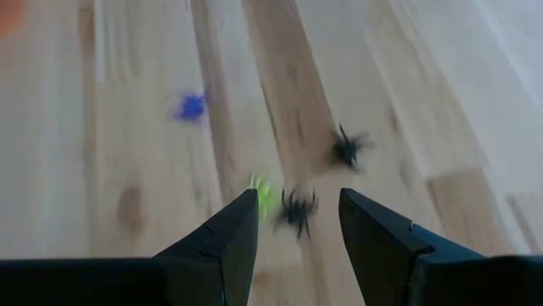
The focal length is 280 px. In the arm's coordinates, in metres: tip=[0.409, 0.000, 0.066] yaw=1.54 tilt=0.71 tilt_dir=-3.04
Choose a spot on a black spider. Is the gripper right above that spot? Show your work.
Black spider: pixel (297, 209)
Going straight down, the gripper lands at: (306, 219)
Offset right in the image ≈ -0.006 m
Offset up in the image ≈ 0.007 m
Image right, in the arm's axes = (cos(yaw), sin(yaw)) = (cos(1.54), sin(1.54)) = (0.031, 1.000)
Image up, in the arm's axes = (-sin(yaw), cos(yaw)) = (-1.000, 0.031)
Move = offset right × image right + offset up × image up = -0.006 × (0.031, 1.000) + 0.007 × (-1.000, 0.031) = (-0.007, -0.006) m
New position = tip + move = (0.409, 0.000) + (-0.007, -0.006) = (0.402, -0.006) m
Length of the move = √((-0.007)² + (-0.006)²) = 0.009 m
Lined up (within 0.02 m)? 0.009 < 0.02, so yes
